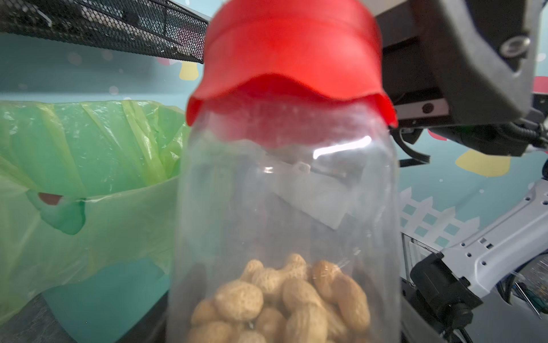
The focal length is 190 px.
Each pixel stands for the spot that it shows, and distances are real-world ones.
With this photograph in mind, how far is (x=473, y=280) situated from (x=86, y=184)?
1.896 feet

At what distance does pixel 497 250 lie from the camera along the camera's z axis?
0.295 meters

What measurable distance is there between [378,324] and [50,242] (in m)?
0.173

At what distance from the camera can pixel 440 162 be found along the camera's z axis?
55.5 cm

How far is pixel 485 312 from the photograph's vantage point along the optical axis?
450 millimetres

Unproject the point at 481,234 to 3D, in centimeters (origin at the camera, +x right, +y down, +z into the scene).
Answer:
(33.9, 10.5, 31.5)

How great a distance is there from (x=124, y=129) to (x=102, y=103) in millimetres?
40

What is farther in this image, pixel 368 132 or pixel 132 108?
pixel 132 108

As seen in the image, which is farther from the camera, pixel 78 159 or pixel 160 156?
pixel 160 156

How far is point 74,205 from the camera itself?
0.379 ft

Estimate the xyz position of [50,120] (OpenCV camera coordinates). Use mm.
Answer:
(-264, -50, 222)

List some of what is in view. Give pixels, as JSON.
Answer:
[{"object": "red lid", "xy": [290, 59]}]

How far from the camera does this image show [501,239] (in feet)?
0.971

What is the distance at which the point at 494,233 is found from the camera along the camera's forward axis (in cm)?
30.4

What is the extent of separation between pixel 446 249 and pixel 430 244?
0.372 metres

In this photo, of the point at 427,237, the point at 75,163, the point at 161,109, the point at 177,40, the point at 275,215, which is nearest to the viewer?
the point at 275,215

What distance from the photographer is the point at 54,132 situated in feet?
0.735

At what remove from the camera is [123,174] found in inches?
11.06
